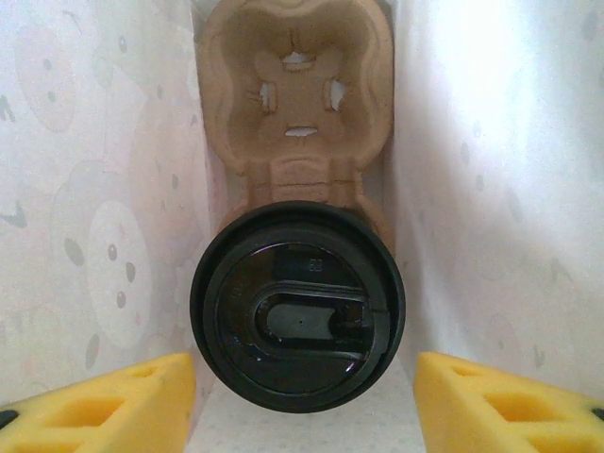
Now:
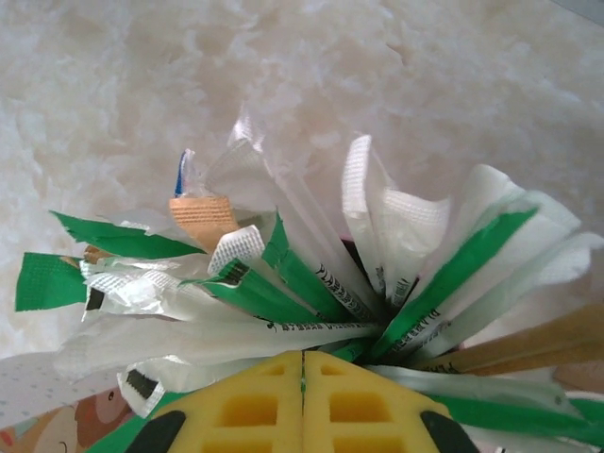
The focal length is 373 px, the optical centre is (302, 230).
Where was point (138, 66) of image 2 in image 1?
out of view
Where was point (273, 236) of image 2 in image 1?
out of view
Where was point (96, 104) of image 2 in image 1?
out of view
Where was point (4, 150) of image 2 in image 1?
out of view
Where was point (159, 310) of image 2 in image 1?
out of view
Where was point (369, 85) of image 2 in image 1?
out of view
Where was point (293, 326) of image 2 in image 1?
out of view
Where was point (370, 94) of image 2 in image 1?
out of view
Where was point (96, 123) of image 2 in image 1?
out of view
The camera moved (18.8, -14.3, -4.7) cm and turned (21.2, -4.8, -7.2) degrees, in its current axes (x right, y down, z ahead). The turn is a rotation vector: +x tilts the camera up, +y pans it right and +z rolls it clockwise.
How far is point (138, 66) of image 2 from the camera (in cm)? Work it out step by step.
Match in image 1: out of view, so can't triangulate
Depth by eye ~ 36.5 cm
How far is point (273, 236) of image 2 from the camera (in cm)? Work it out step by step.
Match in image 1: out of view, so can't triangulate
Depth by eye ~ 9.4 cm
